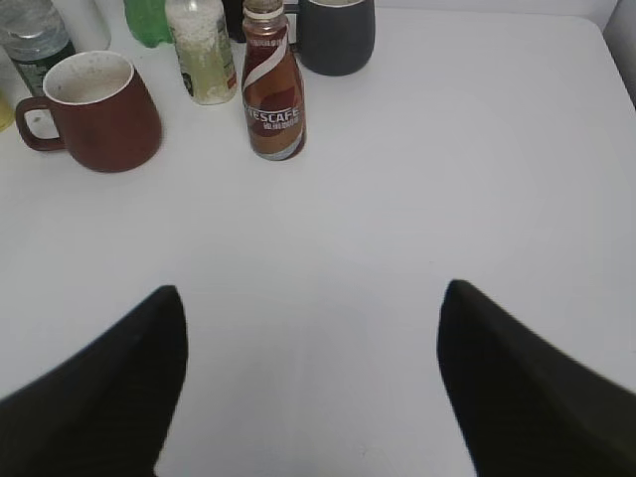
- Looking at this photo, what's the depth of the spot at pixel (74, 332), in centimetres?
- 36.4 centimetres.
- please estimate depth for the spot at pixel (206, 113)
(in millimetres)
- 516 millimetres.
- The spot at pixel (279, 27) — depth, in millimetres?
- 362 millimetres.
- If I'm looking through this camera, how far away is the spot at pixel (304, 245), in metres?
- 0.406 metres.
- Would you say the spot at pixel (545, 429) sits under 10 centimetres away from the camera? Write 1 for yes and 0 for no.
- 1
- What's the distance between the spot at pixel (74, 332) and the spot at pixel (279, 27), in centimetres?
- 27.2 centimetres.
